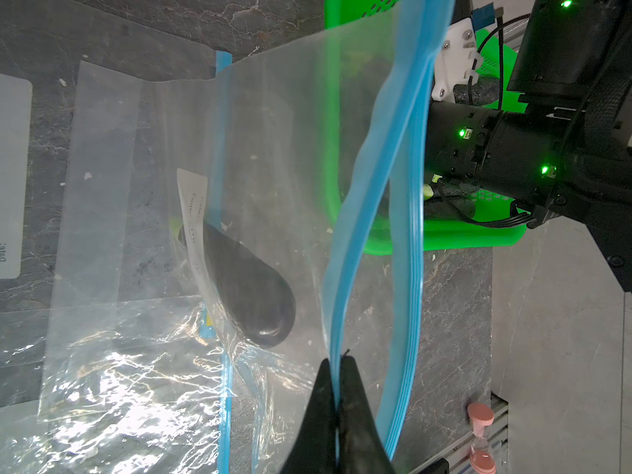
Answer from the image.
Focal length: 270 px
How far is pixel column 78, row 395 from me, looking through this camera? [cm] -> roughly 23.9cm
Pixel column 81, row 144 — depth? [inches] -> roughly 9.0in
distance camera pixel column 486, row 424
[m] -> roughly 0.474m
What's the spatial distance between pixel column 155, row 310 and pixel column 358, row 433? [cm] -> roughly 25.0cm
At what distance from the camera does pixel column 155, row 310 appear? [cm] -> roughly 25.8cm
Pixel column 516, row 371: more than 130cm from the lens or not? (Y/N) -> N
